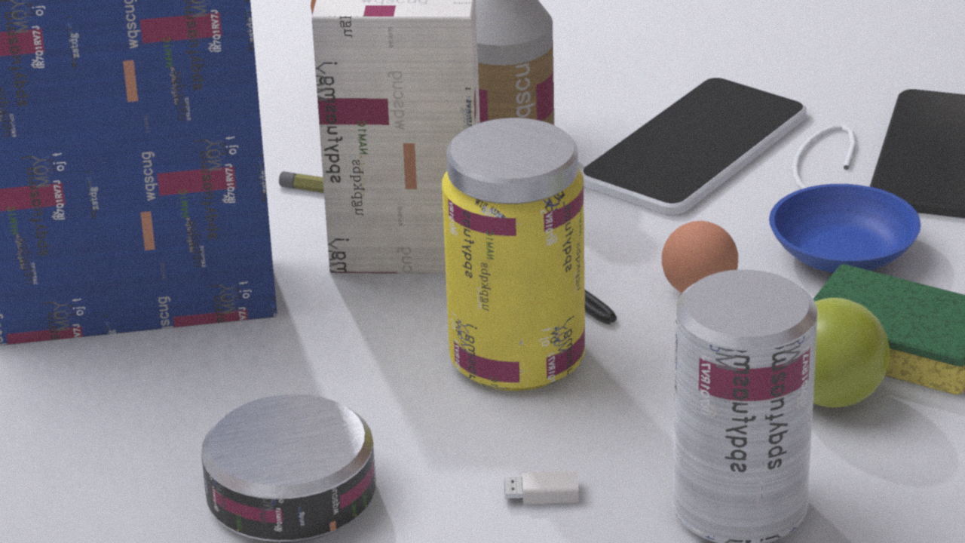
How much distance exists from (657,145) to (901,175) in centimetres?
14.9

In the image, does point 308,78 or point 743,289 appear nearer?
point 743,289

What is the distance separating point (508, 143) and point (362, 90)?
0.117 m

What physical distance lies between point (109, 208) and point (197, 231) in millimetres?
49

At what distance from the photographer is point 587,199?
1.506m

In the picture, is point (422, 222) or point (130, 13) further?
point (422, 222)

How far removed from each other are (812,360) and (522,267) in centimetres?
17.8

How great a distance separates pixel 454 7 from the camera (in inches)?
53.64

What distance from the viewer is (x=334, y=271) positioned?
1.442 metres

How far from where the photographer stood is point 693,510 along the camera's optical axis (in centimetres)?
121.9

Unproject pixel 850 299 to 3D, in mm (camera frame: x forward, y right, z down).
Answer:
(1360, 198, 15)

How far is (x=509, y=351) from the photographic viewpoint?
1.318 m

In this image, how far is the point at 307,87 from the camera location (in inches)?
64.44

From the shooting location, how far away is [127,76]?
4.312 feet

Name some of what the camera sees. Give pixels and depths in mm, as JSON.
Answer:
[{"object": "plug", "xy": [543, 487], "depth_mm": 1251}, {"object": "ball", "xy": [697, 253], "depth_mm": 1384}]

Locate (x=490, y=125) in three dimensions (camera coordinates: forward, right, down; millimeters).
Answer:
(1316, 4, -76)

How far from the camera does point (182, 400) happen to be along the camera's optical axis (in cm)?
134.0
